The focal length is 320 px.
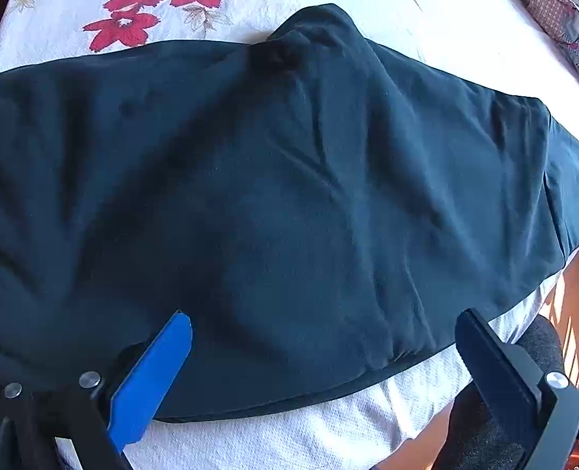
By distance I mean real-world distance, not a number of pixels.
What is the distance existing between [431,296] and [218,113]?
0.578ft

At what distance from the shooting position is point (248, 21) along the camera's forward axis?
0.697ft

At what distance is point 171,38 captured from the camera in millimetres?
188

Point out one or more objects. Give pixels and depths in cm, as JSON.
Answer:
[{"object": "bed", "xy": [374, 0], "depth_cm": 27.3}, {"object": "pants", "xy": [244, 198], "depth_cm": 15.5}]

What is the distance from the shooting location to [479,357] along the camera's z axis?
8.2 cm

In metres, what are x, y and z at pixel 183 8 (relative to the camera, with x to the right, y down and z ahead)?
(-0.089, -0.176, 0.196)

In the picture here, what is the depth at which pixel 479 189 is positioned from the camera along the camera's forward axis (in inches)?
9.10

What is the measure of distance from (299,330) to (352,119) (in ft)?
0.413

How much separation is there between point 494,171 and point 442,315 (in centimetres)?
14.4

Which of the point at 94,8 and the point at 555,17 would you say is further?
the point at 555,17

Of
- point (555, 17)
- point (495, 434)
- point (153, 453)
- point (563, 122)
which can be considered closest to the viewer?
point (153, 453)

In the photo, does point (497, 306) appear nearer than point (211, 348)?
No

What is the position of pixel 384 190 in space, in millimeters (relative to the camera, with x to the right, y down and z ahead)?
(59, -28, 193)

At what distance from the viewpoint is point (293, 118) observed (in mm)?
167

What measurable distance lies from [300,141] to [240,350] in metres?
0.112

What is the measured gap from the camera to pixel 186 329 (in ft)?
0.351

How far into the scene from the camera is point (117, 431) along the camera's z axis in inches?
2.29

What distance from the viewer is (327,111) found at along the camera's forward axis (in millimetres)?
174
